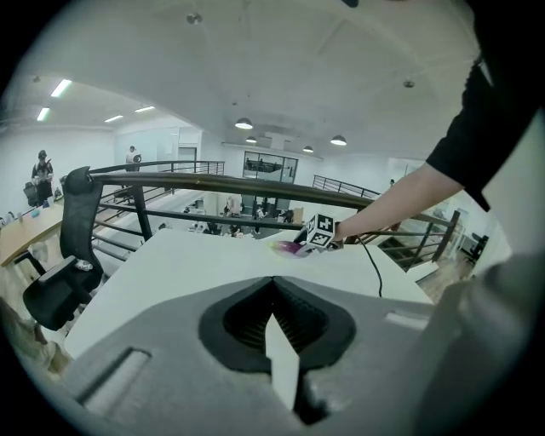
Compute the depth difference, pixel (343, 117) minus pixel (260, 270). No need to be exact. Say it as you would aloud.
two hundred seventy-eight centimetres

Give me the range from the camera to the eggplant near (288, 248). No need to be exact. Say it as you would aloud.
fifty-three centimetres

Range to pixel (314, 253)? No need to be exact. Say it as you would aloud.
fifty-three centimetres

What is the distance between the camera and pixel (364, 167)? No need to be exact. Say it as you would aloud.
three hundred ninety-two centimetres

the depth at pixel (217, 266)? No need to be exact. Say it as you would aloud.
thirty-nine centimetres

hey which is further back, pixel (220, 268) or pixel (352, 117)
pixel (352, 117)

